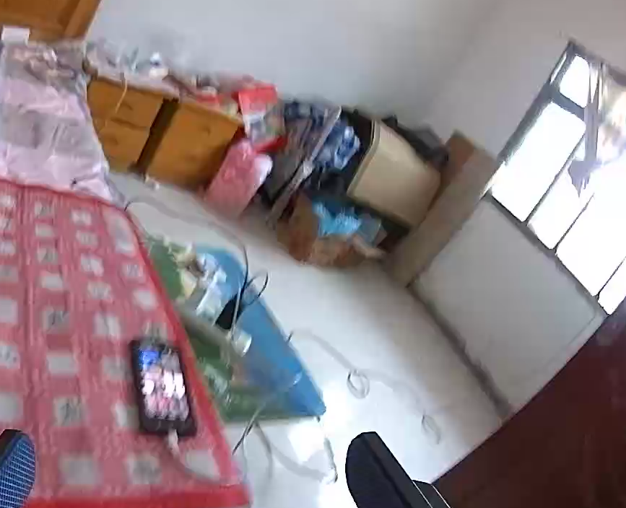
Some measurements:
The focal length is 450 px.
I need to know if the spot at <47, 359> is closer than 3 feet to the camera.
yes
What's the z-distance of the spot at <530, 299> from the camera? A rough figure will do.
approximately 10 feet
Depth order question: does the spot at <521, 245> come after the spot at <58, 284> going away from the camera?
yes
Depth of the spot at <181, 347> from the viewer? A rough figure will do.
approximately 2 feet
